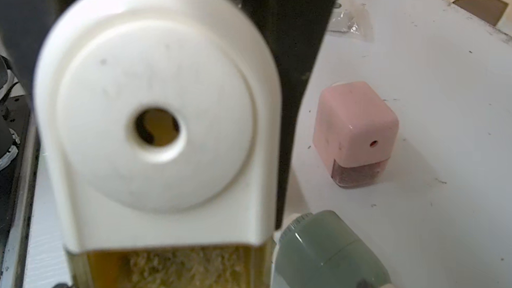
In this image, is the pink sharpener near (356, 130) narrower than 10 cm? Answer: Yes.
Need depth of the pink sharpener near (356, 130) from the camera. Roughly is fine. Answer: 32 cm.
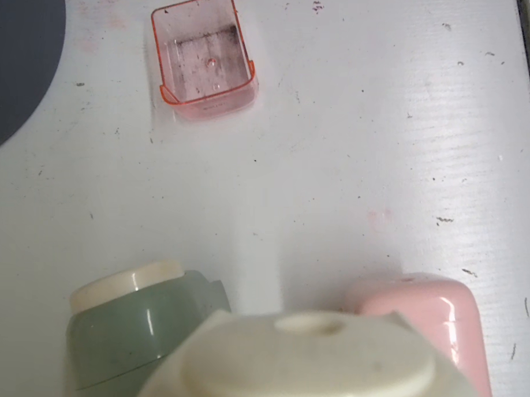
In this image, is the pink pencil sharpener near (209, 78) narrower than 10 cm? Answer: Yes.
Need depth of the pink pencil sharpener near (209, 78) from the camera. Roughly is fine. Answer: 25 cm.
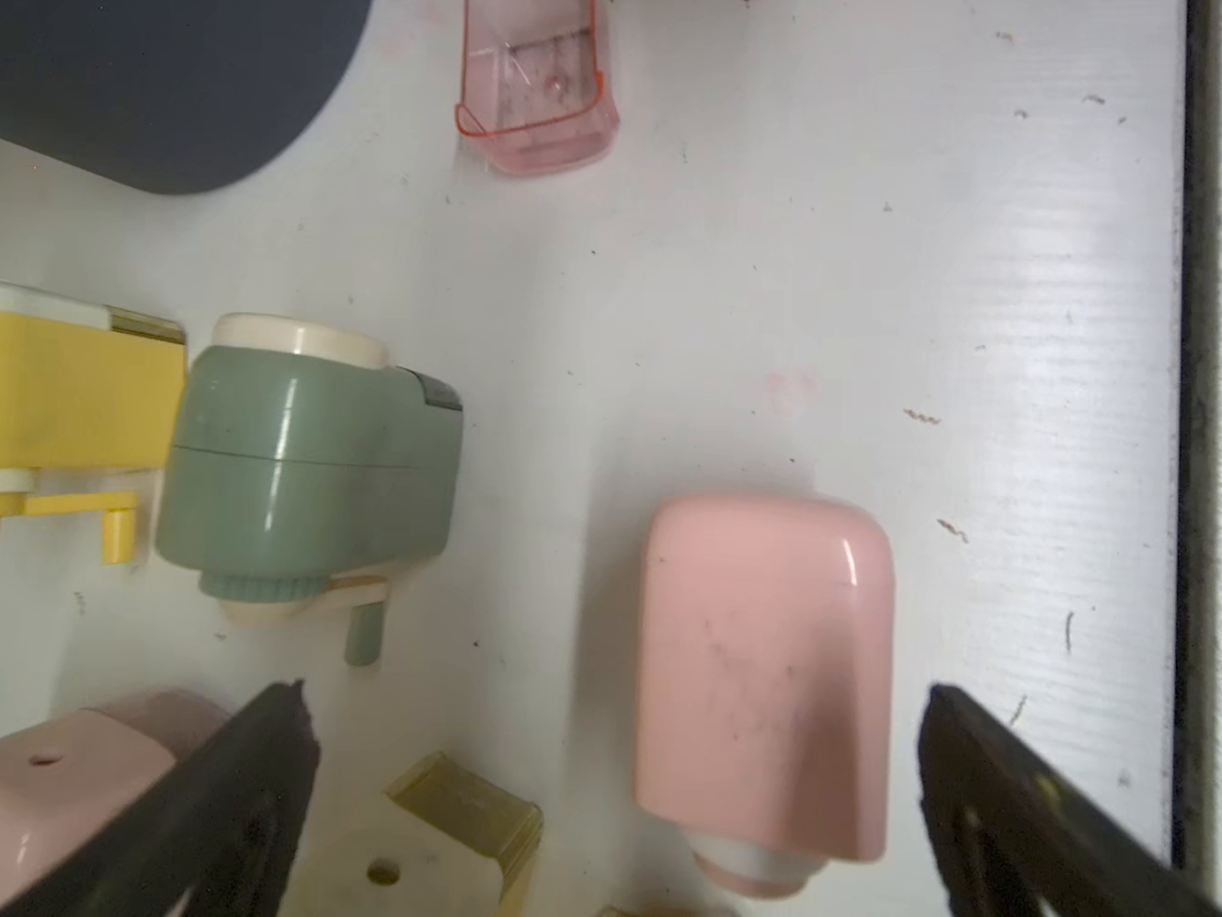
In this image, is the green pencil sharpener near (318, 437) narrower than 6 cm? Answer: No.
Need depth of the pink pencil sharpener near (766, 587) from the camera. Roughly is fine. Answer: 13 cm.
